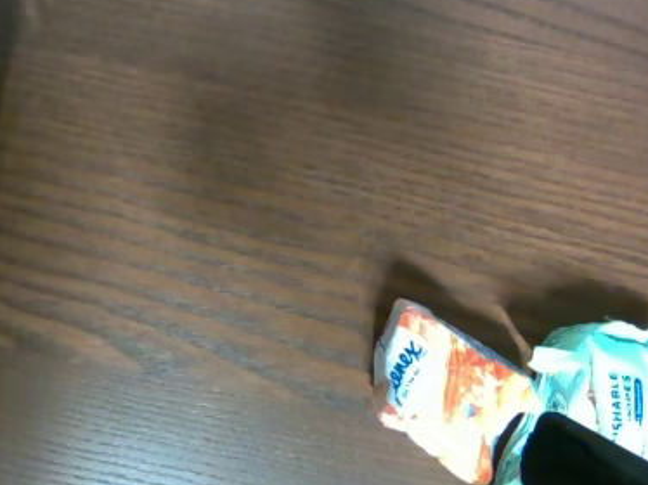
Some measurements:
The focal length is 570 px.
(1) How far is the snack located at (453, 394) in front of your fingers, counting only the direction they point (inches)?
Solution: 4 in
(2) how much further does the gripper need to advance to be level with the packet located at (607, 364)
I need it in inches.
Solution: 4 in
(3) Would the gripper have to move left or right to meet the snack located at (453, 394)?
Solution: right
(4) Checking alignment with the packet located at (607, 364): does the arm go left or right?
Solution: right
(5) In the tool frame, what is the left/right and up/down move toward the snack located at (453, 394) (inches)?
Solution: right by 3 in / down by 3 in
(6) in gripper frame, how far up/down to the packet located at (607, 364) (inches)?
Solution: down by 3 in
